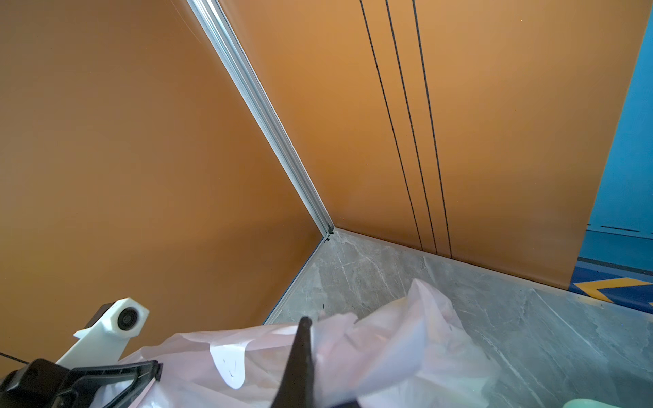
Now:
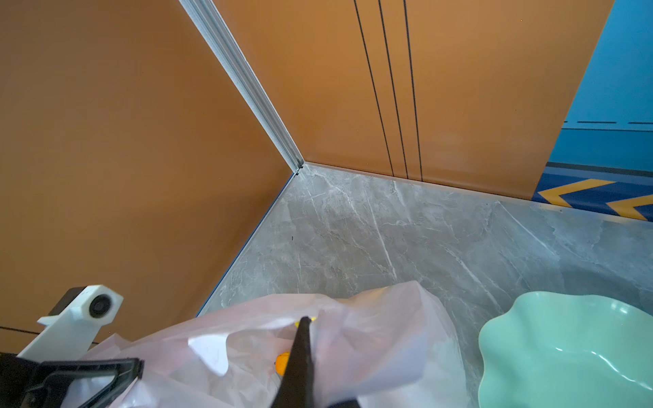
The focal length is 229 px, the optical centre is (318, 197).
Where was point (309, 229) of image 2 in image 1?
[340, 298]
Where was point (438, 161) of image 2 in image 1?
[467, 242]
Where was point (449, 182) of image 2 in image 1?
[479, 262]
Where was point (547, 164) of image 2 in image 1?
[578, 258]
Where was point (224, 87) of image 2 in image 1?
[273, 166]
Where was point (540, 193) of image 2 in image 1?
[576, 284]
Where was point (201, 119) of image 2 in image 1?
[252, 193]
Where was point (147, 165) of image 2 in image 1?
[205, 233]
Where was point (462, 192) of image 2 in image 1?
[494, 275]
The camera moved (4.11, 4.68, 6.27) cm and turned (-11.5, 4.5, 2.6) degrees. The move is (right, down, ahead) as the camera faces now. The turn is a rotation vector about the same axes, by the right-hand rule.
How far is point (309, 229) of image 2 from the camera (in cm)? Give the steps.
Match in image 1: (340, 298)
Lens distortion: small, but non-square pixels can throw off triangulation
Depth by eye ~ 59.6 cm
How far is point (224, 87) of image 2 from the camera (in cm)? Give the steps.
Match in image 1: (273, 166)
Lens distortion: small, but non-square pixels can throw off triangulation
Depth by eye ~ 57.6 cm
